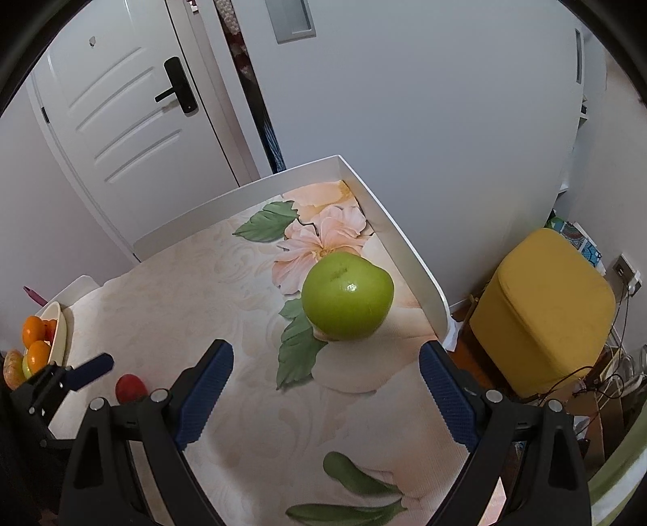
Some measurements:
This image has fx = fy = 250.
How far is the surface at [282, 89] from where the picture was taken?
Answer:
approx. 215 mm
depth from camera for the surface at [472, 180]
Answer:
approx. 389 mm
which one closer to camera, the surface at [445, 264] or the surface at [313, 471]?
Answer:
the surface at [313, 471]
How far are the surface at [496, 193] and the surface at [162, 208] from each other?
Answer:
approx. 1309 mm
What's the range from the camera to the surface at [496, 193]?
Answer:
approx. 431 mm
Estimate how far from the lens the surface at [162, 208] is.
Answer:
approx. 987 mm
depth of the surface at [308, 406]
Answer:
approx. 126 mm
